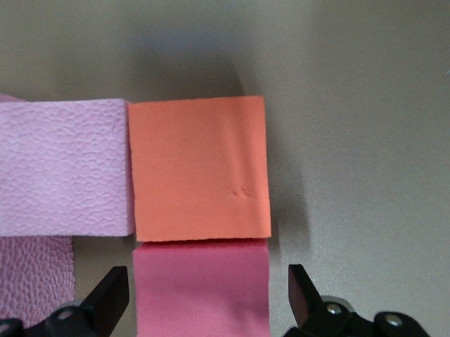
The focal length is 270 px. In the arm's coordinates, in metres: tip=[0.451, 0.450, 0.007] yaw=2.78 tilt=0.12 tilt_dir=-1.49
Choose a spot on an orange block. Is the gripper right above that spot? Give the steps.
Orange block: at (198, 169)
Spot straight below the gripper: (208, 268)
Offset right in the picture ≈ 0.002 m
Offset up in the picture ≈ 0.060 m
Picture right, in the arm's axes = (cos(yaw), sin(yaw)) = (cos(2.78), sin(2.78)) = (-0.935, 0.354)
Picture up, in the arm's axes = (-sin(yaw), cos(yaw)) = (-0.354, -0.935)
Move = offset right × picture right + offset up × picture up = 0.002 × (-0.935, 0.354) + 0.060 × (-0.354, -0.935) = (-0.023, -0.055) m
Goal = tip + move = (0.451, 0.450) + (-0.023, -0.055) = (0.428, 0.395) m
Distance to move = √((-0.023)² + (-0.055)²) = 0.060 m
Lined up (within 0.02 m)? 0.060 ≥ 0.02, so no
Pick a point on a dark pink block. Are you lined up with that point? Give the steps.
Dark pink block: at (200, 288)
Spot straight below the gripper: (208, 268)
Offset right in the picture ≈ 0.002 m
Offset up in the picture ≈ 0.007 m (as if seen from straight overhead; perspective puts the point's pixel below the landing spot)
Picture right, in the arm's axes = (cos(yaw), sin(yaw)) = (cos(2.78), sin(2.78)) = (-0.935, 0.354)
Picture up, in the arm's axes = (-sin(yaw), cos(yaw)) = (-0.354, -0.935)
Move = offset right × picture right + offset up × picture up = 0.002 × (-0.935, 0.354) + 0.007 × (-0.354, -0.935) = (-0.004, -0.006) m
Goal = tip + move = (0.451, 0.450) + (-0.004, -0.006) = (0.447, 0.444) m
Distance to move = √((-0.004)² + (-0.006)²) = 0.007 m
Lined up (within 0.02 m)? 0.007 < 0.02, so yes
